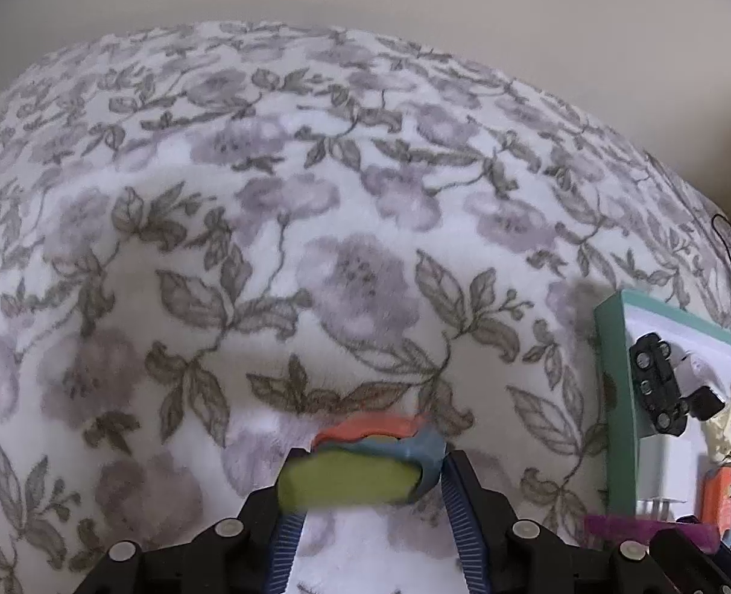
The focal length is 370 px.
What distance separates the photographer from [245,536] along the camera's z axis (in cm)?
6.6

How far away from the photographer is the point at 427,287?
212 millimetres

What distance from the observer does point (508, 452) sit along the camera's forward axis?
0.173 metres

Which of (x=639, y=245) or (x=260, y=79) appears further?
(x=260, y=79)

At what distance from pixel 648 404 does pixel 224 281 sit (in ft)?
0.902

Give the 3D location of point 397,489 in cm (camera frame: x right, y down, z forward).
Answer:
(0.9, 5.5, 9.5)

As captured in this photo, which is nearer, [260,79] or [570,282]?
[570,282]

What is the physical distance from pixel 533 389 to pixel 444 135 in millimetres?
211

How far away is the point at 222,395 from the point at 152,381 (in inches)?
1.57

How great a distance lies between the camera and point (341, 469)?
0.310 ft

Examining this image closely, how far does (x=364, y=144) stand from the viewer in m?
0.263

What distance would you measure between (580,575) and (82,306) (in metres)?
0.253

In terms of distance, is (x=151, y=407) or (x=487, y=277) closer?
(x=151, y=407)

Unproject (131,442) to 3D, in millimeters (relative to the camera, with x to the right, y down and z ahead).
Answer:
(-116, 66, 145)

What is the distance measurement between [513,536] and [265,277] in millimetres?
173

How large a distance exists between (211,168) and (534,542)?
0.268 meters

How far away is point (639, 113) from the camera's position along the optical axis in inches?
14.51

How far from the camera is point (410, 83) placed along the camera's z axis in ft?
1.068

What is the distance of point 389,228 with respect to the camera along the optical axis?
0.748 feet

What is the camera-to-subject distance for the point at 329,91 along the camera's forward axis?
0.295 metres

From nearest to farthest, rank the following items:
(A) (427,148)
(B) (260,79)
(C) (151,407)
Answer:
(C) (151,407)
(A) (427,148)
(B) (260,79)

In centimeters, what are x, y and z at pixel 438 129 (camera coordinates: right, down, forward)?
(5.9, -14.4, 28.8)

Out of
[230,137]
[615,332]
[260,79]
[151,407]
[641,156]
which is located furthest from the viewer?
[641,156]
